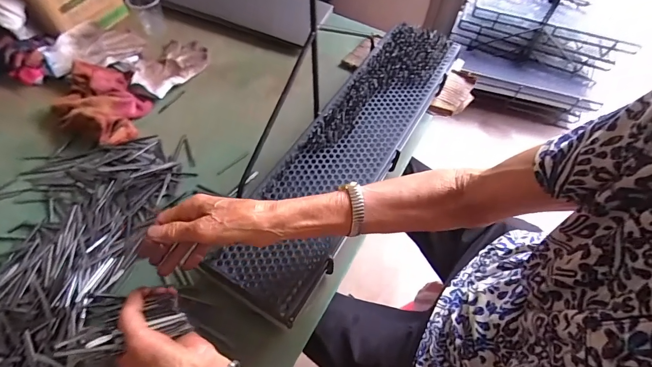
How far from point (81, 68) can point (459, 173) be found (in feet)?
2.408

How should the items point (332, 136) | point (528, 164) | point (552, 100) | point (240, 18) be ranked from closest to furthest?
point (528, 164) → point (332, 136) → point (240, 18) → point (552, 100)

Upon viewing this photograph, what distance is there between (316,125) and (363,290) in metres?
0.687

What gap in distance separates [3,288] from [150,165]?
256 millimetres

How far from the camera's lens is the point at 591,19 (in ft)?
4.812

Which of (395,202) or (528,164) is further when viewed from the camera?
(395,202)

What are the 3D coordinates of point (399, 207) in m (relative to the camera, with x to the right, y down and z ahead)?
(0.086, 0.027, 0.399)

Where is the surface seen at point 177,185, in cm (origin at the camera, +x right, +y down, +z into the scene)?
(-25.0, 0.3, 57.7)

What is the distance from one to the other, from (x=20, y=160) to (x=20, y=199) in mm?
89

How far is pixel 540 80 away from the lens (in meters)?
1.424

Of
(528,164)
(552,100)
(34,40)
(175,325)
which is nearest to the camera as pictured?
(528,164)

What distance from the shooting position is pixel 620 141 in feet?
0.835

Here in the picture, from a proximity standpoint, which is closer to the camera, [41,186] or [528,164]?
[528,164]

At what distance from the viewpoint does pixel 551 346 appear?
288 millimetres

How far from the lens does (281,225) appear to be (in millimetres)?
367

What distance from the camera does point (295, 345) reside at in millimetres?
459

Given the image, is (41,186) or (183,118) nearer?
(41,186)

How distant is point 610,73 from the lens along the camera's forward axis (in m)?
1.363

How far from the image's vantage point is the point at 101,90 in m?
0.660

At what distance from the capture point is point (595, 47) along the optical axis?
4.350ft

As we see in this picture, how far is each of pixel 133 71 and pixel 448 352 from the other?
0.769 m

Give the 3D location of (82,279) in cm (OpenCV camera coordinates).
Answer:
(-33.8, 13.4, 47.7)

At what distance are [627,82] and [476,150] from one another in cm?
63.3
